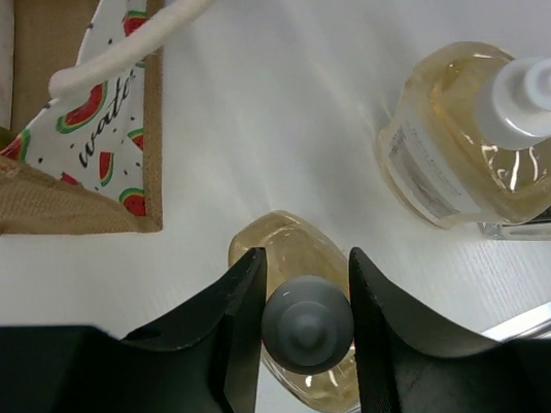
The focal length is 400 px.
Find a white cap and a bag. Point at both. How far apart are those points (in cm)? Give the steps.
White cap: pixel (525, 105), depth ≈ 13.6 cm
Bag: pixel (78, 172), depth ≈ 24.5 cm
Offset across the image ≈ 21.4 cm
Depth offset = 24.5 - 13.6 = 10.9 cm
Distance = √(offset across the image² + depth offset²) = √(21.4² + 10.9²) = 24.0 cm
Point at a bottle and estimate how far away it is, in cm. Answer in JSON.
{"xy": [477, 143], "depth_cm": 16.4}
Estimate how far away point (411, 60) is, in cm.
32.7
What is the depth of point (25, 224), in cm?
28.6
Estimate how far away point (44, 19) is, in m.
0.339
